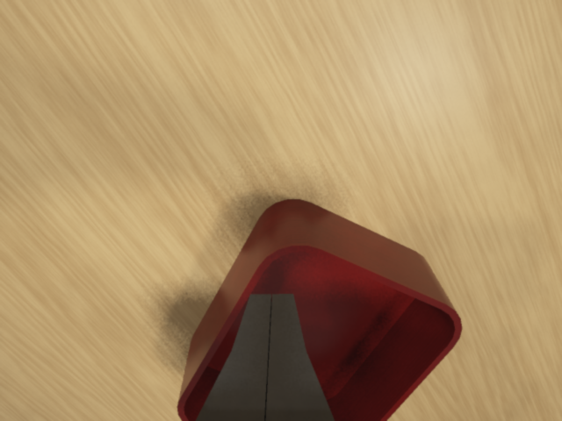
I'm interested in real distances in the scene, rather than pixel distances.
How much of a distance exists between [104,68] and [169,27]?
1.33 inches

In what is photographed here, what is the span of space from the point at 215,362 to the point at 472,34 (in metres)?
0.219

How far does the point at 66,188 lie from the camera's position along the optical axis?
21.4 centimetres

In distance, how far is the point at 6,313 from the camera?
0.247m

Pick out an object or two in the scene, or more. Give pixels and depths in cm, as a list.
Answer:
- tray (336, 310): 24.9 cm

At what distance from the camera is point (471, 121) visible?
0.205m

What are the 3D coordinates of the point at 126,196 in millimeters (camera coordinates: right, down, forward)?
(-76, -7, 217)

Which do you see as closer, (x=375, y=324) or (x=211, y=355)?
(x=211, y=355)

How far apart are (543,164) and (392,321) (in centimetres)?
11.4

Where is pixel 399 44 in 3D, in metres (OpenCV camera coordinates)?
(0.051, -0.071, 0.189)

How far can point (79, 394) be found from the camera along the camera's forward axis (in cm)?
27.7

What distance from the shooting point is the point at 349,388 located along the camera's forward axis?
0.271m

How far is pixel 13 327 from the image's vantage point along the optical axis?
0.251 metres

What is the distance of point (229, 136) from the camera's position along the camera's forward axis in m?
0.205

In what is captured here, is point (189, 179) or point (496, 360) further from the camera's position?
point (496, 360)

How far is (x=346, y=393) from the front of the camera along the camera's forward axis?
271 millimetres

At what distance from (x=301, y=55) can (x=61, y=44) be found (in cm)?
10.0
